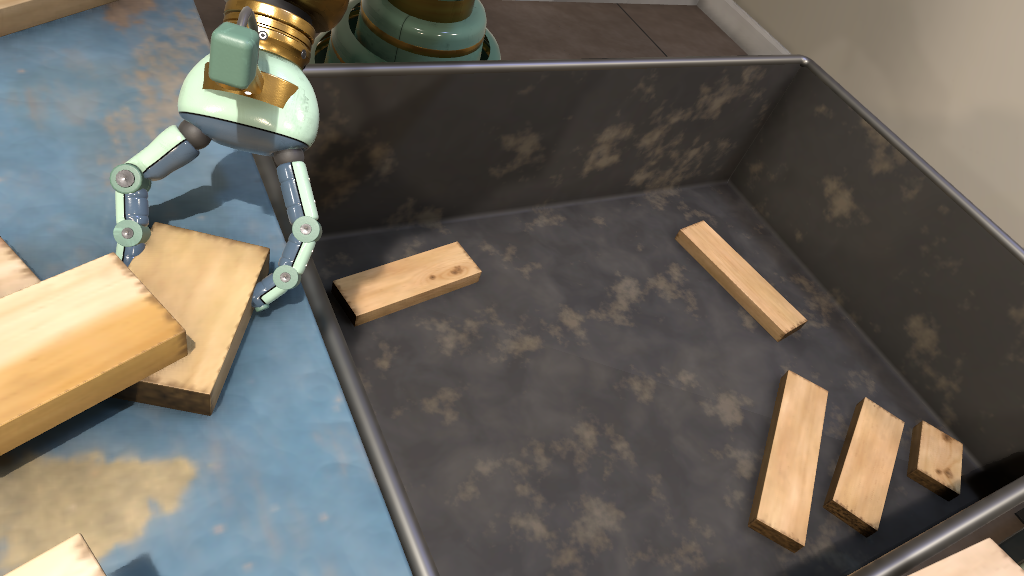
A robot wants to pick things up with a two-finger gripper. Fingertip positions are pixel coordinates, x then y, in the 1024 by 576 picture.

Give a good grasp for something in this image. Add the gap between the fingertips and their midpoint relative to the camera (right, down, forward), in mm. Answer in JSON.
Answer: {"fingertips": [[899, 443], [963, 482]], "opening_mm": 69, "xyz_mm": [425, 177, 726]}

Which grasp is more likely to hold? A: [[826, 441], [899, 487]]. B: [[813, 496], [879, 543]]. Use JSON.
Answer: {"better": "A", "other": "off_balance"}

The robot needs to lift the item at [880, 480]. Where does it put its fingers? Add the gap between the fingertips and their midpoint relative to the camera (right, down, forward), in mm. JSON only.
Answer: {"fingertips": [[831, 443], [893, 485]], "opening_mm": 67, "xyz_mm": [342, 172, 698]}

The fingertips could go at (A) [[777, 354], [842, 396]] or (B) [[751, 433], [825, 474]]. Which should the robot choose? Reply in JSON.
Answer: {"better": "B", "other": "misses"}

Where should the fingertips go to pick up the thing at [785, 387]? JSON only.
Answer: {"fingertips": [[755, 437], [819, 472]]}

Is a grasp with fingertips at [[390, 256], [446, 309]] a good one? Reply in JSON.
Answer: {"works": true}

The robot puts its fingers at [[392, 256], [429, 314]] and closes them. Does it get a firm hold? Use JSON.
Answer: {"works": true}

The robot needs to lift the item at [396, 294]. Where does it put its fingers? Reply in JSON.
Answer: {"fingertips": [[403, 254], [415, 317]]}

